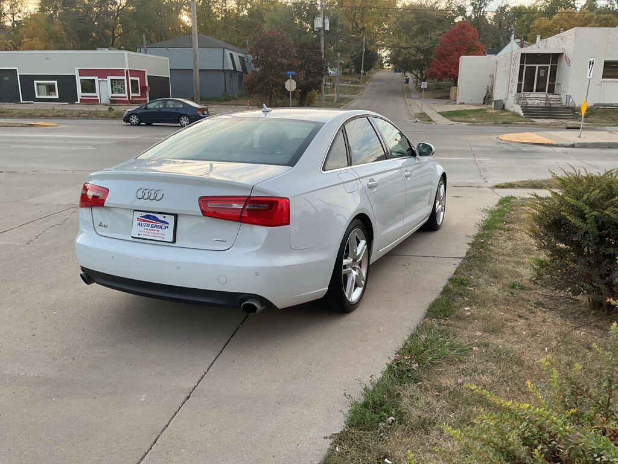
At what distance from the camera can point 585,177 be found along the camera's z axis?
4.26 m

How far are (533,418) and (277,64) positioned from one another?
40485 millimetres

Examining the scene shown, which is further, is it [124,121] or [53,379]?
[124,121]

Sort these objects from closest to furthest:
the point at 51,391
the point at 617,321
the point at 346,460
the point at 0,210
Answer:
the point at 346,460 → the point at 51,391 → the point at 617,321 → the point at 0,210

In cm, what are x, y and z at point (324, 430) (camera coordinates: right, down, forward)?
(8, 105, 283)

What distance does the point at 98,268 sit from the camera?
3.88 metres

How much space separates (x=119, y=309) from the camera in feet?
14.5

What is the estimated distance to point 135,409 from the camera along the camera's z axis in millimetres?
3027

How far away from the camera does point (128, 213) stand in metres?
3.80

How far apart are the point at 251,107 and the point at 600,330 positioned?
37841 mm

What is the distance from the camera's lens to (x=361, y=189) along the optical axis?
446 centimetres

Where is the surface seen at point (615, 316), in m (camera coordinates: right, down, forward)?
(2.28, 0.63, 4.00)

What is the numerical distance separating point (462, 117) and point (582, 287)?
33158 millimetres

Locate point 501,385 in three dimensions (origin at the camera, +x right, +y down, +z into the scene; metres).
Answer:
(1.13, 0.90, 3.15)

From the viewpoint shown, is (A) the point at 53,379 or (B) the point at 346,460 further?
(A) the point at 53,379

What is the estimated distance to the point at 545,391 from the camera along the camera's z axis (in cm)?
303

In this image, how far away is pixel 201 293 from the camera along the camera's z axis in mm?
3562

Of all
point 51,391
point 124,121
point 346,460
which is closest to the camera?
point 346,460

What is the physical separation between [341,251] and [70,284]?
262 cm

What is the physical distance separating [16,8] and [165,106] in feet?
198

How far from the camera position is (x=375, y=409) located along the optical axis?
2.96 metres

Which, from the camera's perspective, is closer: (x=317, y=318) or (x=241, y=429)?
(x=241, y=429)

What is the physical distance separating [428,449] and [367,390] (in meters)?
0.59
